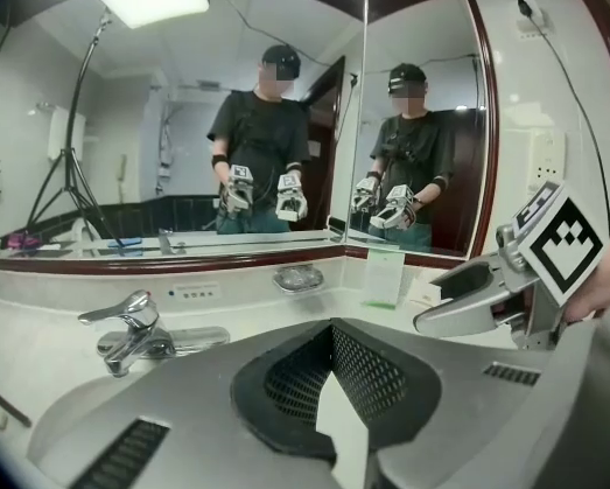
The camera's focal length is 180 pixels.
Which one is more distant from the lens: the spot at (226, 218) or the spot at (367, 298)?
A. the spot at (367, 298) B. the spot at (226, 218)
B.
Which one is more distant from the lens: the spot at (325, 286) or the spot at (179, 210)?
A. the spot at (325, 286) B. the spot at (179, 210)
B.
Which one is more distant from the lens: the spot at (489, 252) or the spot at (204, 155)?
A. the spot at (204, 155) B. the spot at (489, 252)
A.
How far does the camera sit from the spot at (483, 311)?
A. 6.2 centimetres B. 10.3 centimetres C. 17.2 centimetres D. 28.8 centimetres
B.
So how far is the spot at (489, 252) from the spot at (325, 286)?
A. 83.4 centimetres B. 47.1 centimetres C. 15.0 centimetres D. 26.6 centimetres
B.
